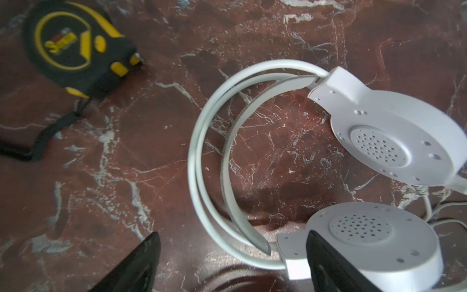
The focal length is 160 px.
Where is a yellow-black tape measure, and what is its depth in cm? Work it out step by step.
Position in the image: (78, 51)
Opposite edges: (44, 74), (109, 17)
Size in the image = √((109 − 44)² + (74 − 17)²) = 86 px
Real size ≈ 6.3 cm
Depth = focal length × real size / size in the image = 160 × 6.3 / 86 = 11.7 cm
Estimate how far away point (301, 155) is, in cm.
20.1
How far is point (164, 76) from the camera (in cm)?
16.8
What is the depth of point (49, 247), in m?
0.15
